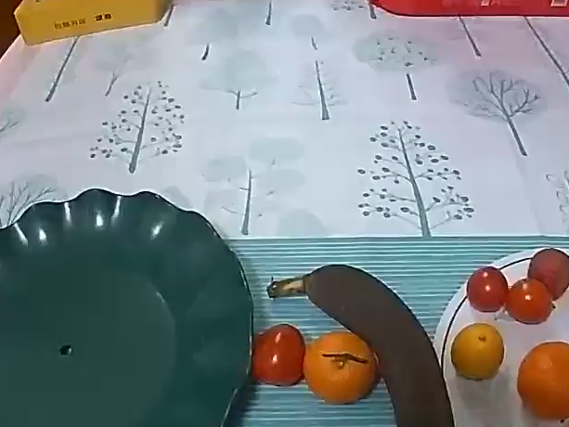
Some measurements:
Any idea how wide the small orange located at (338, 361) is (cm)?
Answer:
I'd say 3.9 centimeters.
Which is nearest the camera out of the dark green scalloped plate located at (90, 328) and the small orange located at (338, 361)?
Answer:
the small orange
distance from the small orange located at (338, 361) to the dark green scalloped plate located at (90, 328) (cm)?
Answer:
Roughly 16.4 centimeters.
